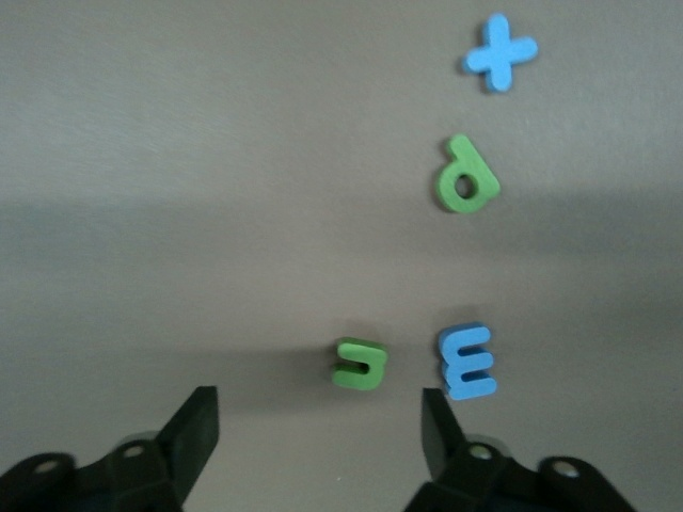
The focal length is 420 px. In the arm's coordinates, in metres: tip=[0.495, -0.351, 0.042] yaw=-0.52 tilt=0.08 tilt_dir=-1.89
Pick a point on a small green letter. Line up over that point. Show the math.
Small green letter: pixel (370, 354)
Going straight down, the gripper lands at: (323, 369)
Error right in the picture ≈ 0.024 m
Error up in the picture ≈ 0.010 m
Picture right, in the arm's axes = (cos(yaw), sin(yaw)) = (cos(-0.52), sin(-0.52)) = (0.868, -0.497)
Picture up, in the arm's axes = (-sin(yaw), cos(yaw)) = (0.497, 0.868)
Move = error right × picture right + error up × picture up = 0.024 × (0.868, -0.497) + 0.010 × (0.497, 0.868) = (0.026, -0.003) m
Goal = tip + move = (0.495, -0.351) + (0.026, -0.003) = (0.521, -0.354) m
Length of the move = √(0.026² + (-0.003)²) = 0.026 m
Lined up already (within 0.02 m)? 0.026 ≥ 0.02, so no
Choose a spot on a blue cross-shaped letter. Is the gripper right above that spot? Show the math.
Blue cross-shaped letter: pixel (492, 59)
Going straight down, the gripper lands at: (323, 369)
Error right in the picture ≈ 0.076 m
Error up in the picture ≈ 0.143 m
Picture right, in the arm's axes = (cos(yaw), sin(yaw)) = (cos(-0.52), sin(-0.52)) = (0.868, -0.497)
Picture up, in the arm's axes = (-sin(yaw), cos(yaw)) = (0.497, 0.868)
Move = error right × picture right + error up × picture up = 0.076 × (0.868, -0.497) + 0.143 × (0.497, 0.868) = (0.137, 0.086) m
Goal = tip + move = (0.495, -0.351) + (0.137, 0.086) = (0.632, -0.265) m
Length of the move = √(0.137² + 0.086²) = 0.162 m
Lined up (within 0.02 m)? 0.162 ≥ 0.02, so no
